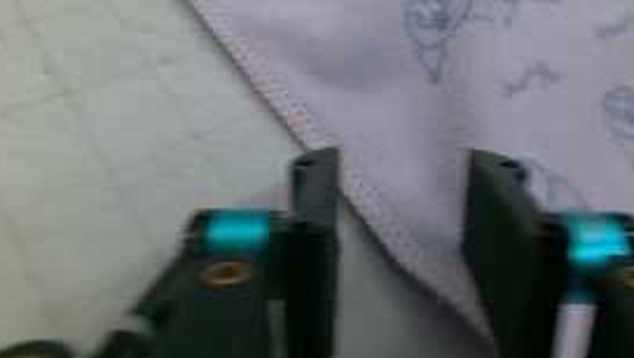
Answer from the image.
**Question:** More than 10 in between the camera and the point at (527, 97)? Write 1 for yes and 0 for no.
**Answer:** 0

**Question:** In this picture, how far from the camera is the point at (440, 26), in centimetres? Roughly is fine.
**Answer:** Close to 13 cm.

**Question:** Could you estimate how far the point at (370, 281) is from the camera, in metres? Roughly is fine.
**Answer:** Maybe 0.11 m.

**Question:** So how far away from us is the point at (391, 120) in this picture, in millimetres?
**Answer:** The point at (391, 120) sits about 113 mm away.

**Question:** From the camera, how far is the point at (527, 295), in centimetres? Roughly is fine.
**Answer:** Close to 7 cm.

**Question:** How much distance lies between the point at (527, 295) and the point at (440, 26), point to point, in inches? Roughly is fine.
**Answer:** That's roughly 3 in.

